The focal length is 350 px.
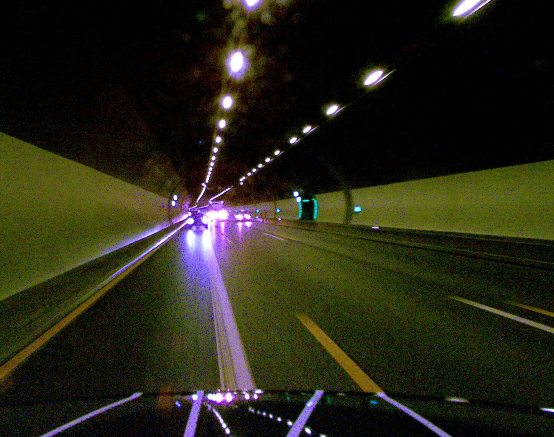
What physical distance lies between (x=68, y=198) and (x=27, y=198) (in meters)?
2.43

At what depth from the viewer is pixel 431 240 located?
1311cm

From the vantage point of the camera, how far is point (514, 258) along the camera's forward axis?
10011 mm

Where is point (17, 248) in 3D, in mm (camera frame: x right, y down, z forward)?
(-5160, 595, 6082)

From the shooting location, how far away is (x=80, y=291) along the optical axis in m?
6.66

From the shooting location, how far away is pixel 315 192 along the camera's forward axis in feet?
137

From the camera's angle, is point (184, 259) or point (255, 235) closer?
point (184, 259)

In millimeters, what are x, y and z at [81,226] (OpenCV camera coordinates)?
(-6043, 246, 9846)

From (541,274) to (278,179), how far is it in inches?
1731

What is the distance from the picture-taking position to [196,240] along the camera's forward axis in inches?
763

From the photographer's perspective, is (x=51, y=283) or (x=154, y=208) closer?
(x=51, y=283)

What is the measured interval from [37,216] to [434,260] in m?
10.2

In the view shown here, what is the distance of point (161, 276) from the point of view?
8792 millimetres

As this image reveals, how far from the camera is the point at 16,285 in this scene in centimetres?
573

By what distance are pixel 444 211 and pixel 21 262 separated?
2071 centimetres

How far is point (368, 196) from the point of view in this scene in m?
30.1

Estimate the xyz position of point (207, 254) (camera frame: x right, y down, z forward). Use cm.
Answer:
(-263, 132, 1258)

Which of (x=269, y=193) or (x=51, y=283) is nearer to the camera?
(x=51, y=283)

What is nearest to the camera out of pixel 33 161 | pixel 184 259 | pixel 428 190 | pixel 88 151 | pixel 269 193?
pixel 33 161

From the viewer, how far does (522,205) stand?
1695 centimetres

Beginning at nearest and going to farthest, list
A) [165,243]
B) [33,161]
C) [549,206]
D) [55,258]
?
1. [33,161]
2. [55,258]
3. [549,206]
4. [165,243]

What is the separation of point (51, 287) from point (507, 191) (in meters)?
18.2

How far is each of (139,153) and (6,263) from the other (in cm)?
1038
